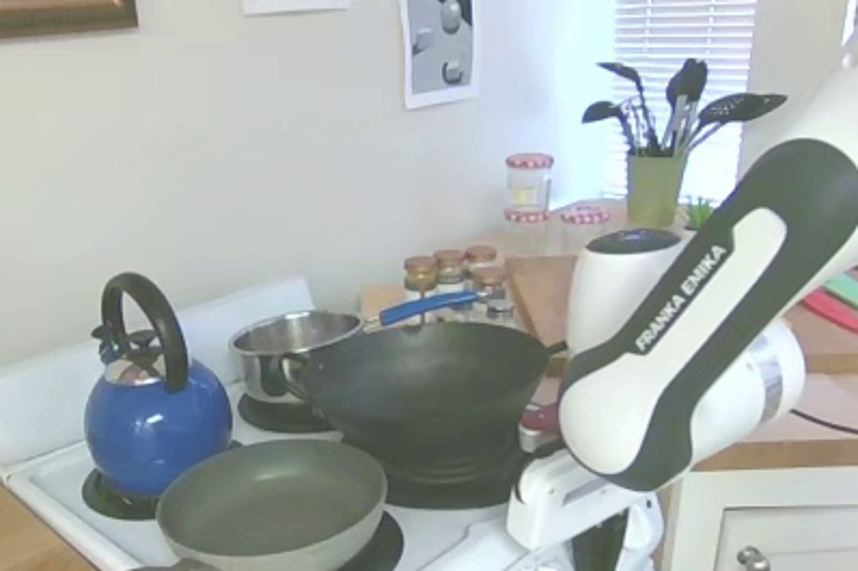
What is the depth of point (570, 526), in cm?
70.8
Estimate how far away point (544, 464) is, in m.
0.682
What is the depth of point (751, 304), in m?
0.451
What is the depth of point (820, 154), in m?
0.416
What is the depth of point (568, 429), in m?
0.567
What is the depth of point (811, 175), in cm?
41.7
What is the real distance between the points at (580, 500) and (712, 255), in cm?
29.7
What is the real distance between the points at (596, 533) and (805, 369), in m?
0.243
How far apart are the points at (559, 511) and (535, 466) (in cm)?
4.8
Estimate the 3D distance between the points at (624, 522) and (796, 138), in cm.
42.3
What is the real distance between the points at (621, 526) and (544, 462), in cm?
14.0
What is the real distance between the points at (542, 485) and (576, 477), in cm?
3.4
